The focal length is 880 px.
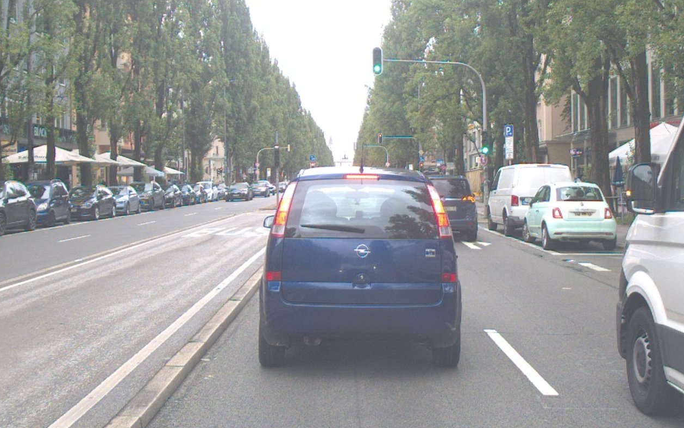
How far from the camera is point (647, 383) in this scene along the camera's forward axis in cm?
605

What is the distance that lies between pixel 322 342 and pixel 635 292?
2.45m

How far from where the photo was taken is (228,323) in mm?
9072

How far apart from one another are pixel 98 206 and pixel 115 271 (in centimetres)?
2531

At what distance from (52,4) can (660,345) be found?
1634 inches

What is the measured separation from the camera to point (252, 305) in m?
10.9

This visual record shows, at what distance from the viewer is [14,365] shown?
6.87m

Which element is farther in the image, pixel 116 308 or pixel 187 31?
pixel 187 31

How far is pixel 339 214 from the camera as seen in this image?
813cm

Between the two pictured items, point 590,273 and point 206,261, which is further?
point 206,261

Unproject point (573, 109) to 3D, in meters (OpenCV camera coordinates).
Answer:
(17.19, -7.42, 64.48)

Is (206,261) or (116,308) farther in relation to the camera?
(206,261)

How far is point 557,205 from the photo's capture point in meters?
19.8

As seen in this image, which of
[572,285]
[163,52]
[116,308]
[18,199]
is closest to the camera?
[116,308]

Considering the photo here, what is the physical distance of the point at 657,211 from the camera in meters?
5.60

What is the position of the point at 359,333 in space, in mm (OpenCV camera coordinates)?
(137, 869, 6779)

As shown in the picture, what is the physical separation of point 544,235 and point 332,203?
14076 mm

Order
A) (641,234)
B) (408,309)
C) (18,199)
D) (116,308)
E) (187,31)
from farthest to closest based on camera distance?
(187,31) → (18,199) → (116,308) → (408,309) → (641,234)

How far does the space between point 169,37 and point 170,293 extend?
200ft

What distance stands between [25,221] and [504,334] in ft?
79.6

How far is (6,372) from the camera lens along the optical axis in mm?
6642

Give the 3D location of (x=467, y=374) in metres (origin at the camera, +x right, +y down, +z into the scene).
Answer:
(0.99, 1.20, 6.91)

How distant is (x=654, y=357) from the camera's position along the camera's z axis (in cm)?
602
